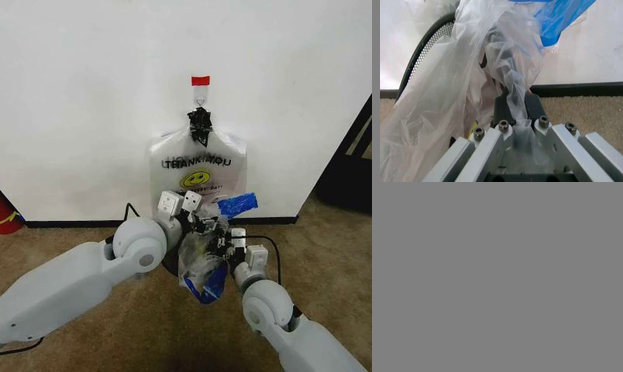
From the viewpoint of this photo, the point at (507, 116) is 4 inches away.
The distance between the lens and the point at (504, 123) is 4 inches.
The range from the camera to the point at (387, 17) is 15 inches.
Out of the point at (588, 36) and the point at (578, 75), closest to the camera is the point at (588, 36).
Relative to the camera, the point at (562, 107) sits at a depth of 18 inches.
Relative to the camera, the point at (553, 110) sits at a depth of 18 inches.
